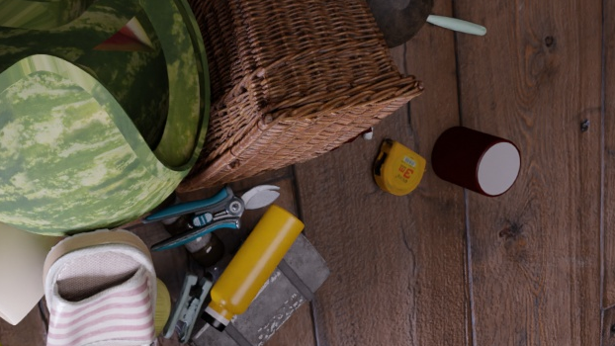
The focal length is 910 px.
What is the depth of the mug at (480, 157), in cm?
114.4
